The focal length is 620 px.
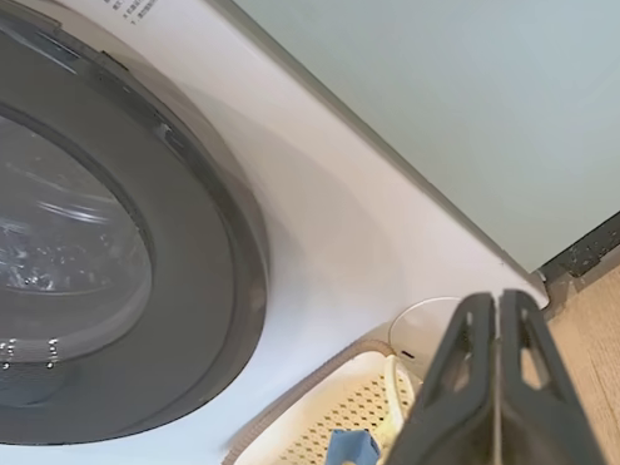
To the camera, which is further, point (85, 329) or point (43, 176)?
point (85, 329)

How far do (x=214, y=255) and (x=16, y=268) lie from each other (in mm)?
200

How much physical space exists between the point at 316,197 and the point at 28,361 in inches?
13.18

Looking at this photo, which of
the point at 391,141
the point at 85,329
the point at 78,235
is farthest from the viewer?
the point at 85,329

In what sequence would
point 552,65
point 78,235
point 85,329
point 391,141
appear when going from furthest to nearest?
point 85,329 → point 78,235 → point 391,141 → point 552,65

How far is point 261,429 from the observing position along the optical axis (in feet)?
2.36

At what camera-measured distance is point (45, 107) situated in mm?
477

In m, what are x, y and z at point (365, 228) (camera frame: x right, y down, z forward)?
(0.049, -0.003, 0.564)

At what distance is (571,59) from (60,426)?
1.961 ft

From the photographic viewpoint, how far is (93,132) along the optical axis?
0.49 metres

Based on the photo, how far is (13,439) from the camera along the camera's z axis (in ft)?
2.31

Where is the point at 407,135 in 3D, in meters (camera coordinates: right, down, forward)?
(0.078, -0.079, 0.502)

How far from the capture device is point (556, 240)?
0.57 metres

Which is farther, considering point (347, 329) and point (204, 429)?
point (204, 429)

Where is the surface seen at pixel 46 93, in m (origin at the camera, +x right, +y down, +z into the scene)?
(-0.167, -0.091, 0.466)

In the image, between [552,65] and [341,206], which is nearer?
[552,65]

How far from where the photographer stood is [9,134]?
0.53 meters

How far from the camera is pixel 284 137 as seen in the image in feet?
1.67

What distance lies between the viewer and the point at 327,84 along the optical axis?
48.0 centimetres

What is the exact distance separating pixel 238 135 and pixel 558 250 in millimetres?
314

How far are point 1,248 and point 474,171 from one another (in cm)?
41.3

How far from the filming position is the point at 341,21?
1.474 ft

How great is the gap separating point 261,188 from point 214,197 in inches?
1.92
